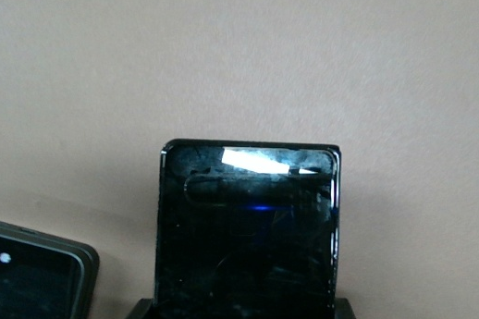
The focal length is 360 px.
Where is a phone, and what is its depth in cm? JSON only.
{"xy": [247, 249], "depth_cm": 13.2}
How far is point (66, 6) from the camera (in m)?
0.167
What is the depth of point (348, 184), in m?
0.174
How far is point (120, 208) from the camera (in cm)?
17.5
